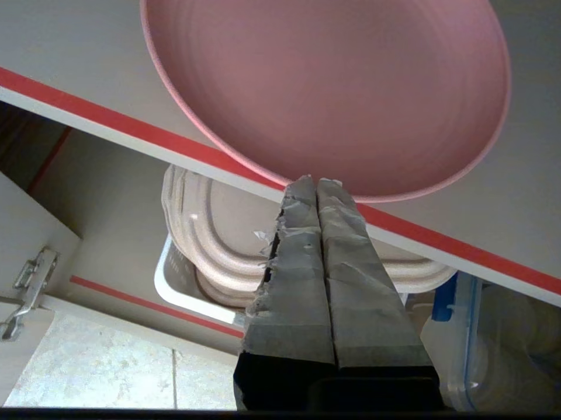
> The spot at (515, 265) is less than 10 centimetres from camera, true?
No
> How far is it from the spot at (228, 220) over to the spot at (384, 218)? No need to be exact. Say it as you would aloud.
Twelve centimetres
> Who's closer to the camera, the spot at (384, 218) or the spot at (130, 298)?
The spot at (384, 218)
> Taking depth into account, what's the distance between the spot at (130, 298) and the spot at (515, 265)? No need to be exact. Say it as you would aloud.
Fifty centimetres
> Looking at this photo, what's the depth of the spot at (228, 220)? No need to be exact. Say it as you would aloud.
Twenty-eight centimetres
